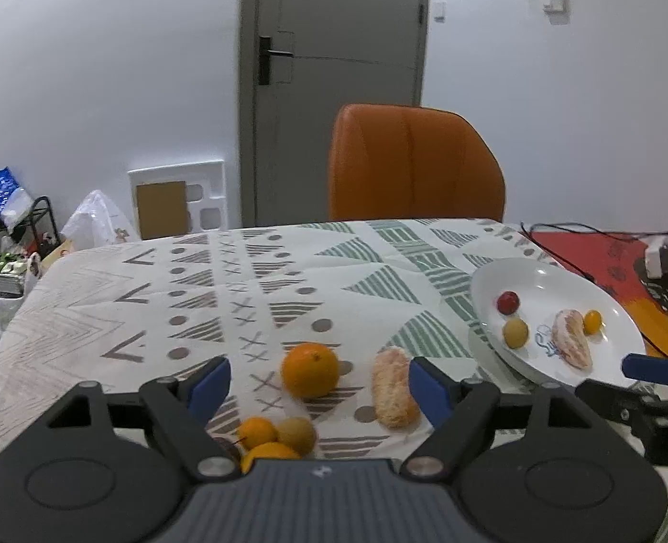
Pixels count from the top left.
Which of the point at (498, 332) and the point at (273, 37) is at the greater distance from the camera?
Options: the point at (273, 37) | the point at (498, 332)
the point at (273, 37)
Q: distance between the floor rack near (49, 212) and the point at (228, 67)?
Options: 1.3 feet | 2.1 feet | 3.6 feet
3.6 feet
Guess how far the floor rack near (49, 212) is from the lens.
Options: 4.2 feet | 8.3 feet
4.2 feet
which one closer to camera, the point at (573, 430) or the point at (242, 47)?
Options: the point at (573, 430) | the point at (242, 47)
the point at (573, 430)
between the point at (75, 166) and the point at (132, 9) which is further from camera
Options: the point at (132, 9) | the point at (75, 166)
the point at (75, 166)
